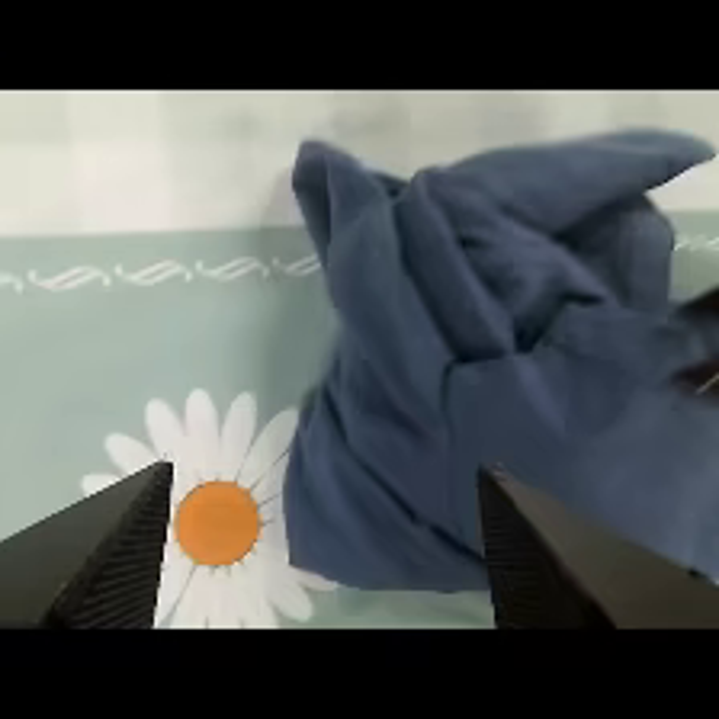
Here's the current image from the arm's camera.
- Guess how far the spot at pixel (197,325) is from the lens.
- 13.2 inches
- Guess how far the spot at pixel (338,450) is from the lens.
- 13.0 inches
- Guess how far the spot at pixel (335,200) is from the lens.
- 13.1 inches
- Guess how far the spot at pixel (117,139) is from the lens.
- 12.9 inches
